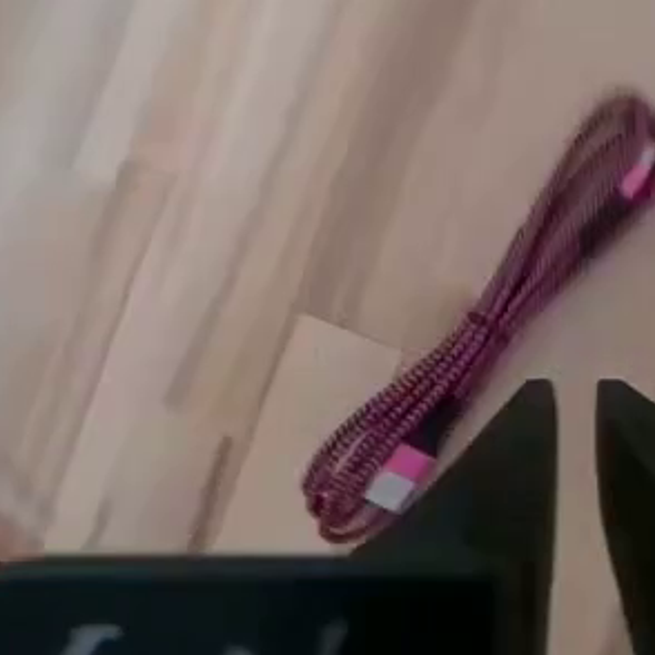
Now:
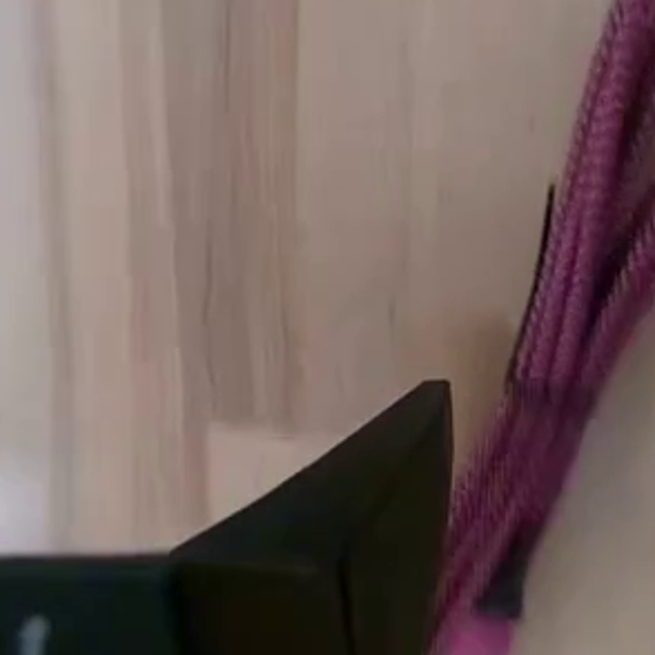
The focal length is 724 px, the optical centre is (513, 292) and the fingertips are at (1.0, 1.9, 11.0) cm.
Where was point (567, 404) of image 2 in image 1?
[492, 331]
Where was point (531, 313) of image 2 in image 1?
[488, 288]
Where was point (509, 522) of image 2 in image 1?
[441, 388]
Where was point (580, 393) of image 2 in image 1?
[501, 328]
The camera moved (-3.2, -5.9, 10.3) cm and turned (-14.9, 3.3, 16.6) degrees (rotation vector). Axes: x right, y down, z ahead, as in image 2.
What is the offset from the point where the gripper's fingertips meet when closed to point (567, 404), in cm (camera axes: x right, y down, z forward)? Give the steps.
Same point in image 1: (492, 331)
Lens distortion: small
With the camera's turn undone = (492, 331) rotated by (14.9, -3.3, -16.6) degrees = (434, 154)
Shift in y = 154 - 404 = -250 px
Pixels from centre = 154 - 292 = -138 px
Depth = (focal length · move down - pixels from centre · move ahead) / shift = (724 · (-5.9) - (-138) · 10.3) / (-250) = (-4271.6 - (-1421.4)) / (-250) = -2850.2 / (-250) = 11.4 cm
Right of the camera = (x - centre x) · depth / focal length = (567 - 513) · 11.4 / 724 = 0.9 cm
Down from the camera = (y - centre y) · depth / focal length = (404 - 292) · 11.4 / 724 = 1.8 cm
Offset = (right, down, depth) - fingertips = (0.9, 1.8, 11.4) - (1.0, 1.9, 11.0) = (-0.1, -0.1, 0.4) cm
Between the fingers? yes
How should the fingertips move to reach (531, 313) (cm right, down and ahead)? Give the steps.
Same point in image 1: (488, 288)
Lens distortion: small
With the camera's turn undone = (488, 288) rotated by (14.9, -3.3, -16.6) degrees = (417, 111)
Shift in y = 111 - 313 = -202 px
Pixels from centre = 111 - 292 = -181 px
Depth = (focal length · move down - pixels from centre · move ahead) / shift = (724 · (-5.9) - (-181) · 10.3) / (-202) = (-4271.6 - (-1864.3)) / (-202) = -2407.3 / (-202) = 11.9 cm
Right of the camera = (x - centre x) · depth / focal length = (531 - 513) · 11.9 / 724 = 0.3 cm
Down from the camera = (y - centre y) · depth / focal length = (313 - 292) · 11.9 / 724 = 0.3 cm
Offset = (right, down, depth) - fingertips = (0.3, 0.3, 11.9) - (1.0, 1.9, 11.0) = (-0.7, -1.6, 0.9) cm
Between the fingers? maybe
